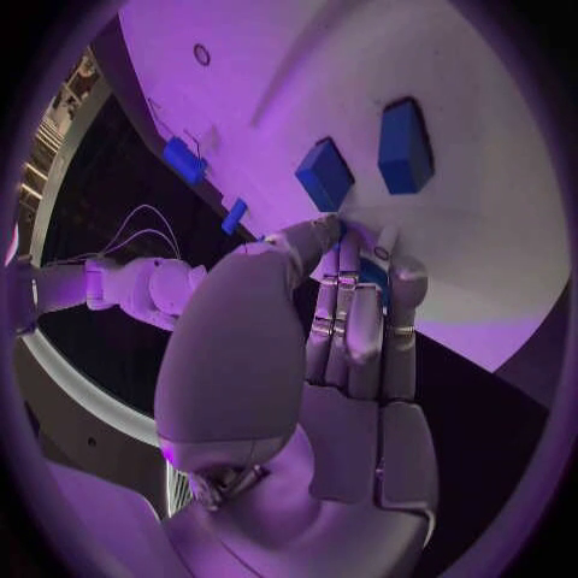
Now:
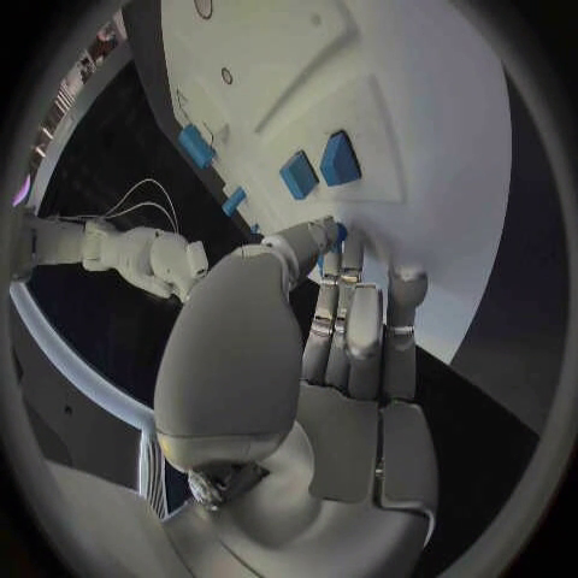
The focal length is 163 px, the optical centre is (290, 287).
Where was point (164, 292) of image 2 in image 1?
[169, 324]
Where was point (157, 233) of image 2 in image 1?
[157, 261]
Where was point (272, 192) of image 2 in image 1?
[281, 199]
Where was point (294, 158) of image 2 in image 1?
[317, 150]
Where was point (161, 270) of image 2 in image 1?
[165, 303]
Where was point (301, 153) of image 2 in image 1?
[328, 142]
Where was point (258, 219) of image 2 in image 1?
[265, 231]
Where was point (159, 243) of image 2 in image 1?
[160, 273]
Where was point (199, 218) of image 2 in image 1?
[201, 236]
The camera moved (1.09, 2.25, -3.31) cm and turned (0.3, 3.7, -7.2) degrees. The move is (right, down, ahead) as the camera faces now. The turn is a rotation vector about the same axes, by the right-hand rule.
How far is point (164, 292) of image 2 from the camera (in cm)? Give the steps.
Same point in image 1: (169, 324)
Lens distortion: too large to triangulate
Estimated depth ~ 27.2 cm
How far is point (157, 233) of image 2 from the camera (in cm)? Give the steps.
Same point in image 1: (157, 261)
Lens distortion: too large to triangulate
Estimated depth ~ 27.8 cm
